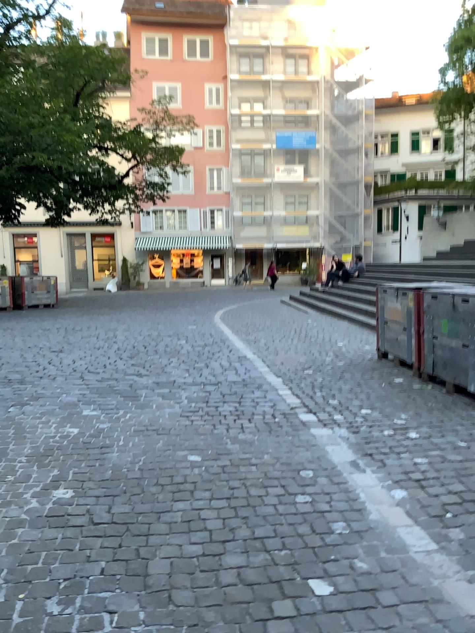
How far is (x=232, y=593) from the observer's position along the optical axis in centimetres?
203

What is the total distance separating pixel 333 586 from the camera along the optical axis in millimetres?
2066

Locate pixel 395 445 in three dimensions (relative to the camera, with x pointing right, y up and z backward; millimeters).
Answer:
(1076, -915, -3549)

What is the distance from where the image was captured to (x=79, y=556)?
225 cm

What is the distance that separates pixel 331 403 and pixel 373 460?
123 centimetres

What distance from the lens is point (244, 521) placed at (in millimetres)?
2551

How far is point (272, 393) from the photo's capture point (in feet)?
15.9

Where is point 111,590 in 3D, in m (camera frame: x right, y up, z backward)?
(-0.48, -1.08, -2.02)

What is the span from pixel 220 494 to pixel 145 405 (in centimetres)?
179

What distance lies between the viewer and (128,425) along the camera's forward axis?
397 centimetres

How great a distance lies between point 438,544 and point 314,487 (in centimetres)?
75

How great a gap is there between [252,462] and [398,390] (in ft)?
6.67

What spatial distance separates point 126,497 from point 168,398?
193cm

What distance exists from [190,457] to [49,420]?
1303 millimetres

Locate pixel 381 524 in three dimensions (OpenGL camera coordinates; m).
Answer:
(0.70, -1.03, -2.53)

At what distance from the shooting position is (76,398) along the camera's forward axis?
462 centimetres

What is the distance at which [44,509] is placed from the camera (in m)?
2.64

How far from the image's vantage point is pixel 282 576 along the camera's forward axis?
2127mm
